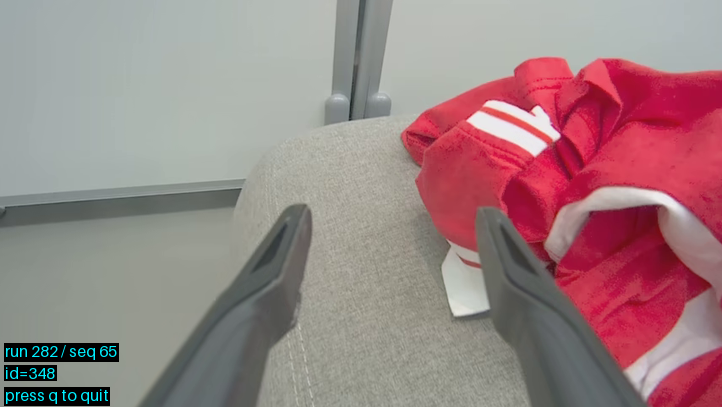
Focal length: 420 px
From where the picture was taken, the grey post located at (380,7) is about 57.1 cm away.
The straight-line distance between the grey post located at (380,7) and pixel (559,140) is 46.3 cm.
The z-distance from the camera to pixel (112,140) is 60.3 cm.
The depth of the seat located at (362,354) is 22.0 cm.
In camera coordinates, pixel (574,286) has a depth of 18.3 cm.
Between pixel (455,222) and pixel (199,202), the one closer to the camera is pixel (455,222).
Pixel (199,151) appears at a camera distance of 65.1 cm.
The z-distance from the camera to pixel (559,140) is 18.5 cm.
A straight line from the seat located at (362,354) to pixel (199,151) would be 52.3 cm long.
